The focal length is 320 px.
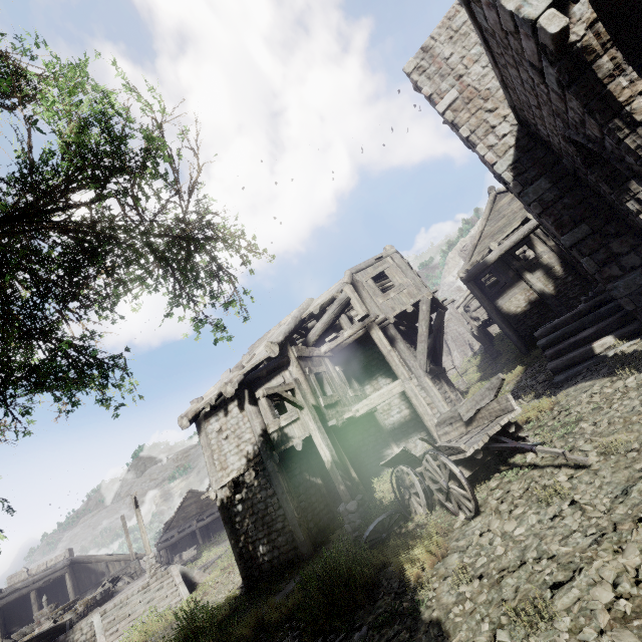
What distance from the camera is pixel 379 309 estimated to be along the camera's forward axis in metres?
14.7

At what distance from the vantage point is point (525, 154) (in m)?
9.12

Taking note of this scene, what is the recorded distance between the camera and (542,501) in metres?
4.38

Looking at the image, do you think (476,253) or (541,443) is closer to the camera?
(541,443)

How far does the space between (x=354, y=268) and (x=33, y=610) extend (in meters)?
37.6

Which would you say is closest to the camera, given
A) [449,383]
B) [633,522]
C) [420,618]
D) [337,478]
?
[633,522]

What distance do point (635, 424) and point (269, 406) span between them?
9400 millimetres

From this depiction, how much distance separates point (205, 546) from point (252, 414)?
109 ft

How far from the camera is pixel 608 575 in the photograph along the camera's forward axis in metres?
2.83

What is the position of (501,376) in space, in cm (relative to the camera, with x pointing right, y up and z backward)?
(351, -109, -627)

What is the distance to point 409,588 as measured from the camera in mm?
4570

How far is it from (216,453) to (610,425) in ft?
37.7

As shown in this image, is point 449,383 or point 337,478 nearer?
point 337,478

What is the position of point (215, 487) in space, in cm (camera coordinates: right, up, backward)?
(-385, -604, -1167)

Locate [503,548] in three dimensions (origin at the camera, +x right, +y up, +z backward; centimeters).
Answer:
(231, -288, -407)

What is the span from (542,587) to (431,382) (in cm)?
1044

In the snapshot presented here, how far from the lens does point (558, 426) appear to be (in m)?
6.32

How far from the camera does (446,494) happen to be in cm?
578

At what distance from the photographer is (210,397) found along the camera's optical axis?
1180cm

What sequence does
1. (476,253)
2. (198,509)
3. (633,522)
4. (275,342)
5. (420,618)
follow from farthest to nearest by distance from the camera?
1. (198,509)
2. (476,253)
3. (275,342)
4. (420,618)
5. (633,522)

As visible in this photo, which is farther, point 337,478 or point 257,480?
point 257,480

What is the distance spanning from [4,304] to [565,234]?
11.3m

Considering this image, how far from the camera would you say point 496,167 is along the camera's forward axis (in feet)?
31.4
